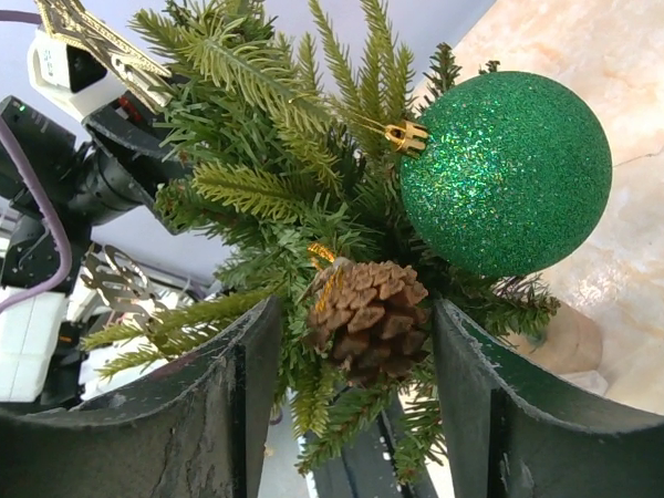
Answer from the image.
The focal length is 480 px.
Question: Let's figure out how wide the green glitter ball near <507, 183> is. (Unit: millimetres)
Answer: 64

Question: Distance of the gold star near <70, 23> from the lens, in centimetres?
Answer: 18.5

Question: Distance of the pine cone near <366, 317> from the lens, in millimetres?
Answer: 151

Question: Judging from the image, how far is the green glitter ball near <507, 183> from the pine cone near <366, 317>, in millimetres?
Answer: 62

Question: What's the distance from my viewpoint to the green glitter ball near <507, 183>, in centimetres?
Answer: 15.2

